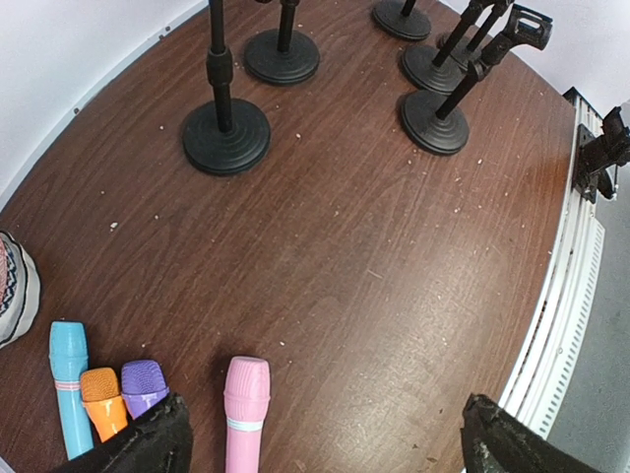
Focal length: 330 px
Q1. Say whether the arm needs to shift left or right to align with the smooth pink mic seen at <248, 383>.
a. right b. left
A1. b

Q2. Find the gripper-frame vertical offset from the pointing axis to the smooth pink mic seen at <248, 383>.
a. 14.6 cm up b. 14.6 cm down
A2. b

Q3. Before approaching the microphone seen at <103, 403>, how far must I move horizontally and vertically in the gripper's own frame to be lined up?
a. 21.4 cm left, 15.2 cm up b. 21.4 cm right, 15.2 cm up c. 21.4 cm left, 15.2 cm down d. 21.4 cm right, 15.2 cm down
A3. c

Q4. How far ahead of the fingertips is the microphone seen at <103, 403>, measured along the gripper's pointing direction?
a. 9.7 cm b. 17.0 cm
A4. a

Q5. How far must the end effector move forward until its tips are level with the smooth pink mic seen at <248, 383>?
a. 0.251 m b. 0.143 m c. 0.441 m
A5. b

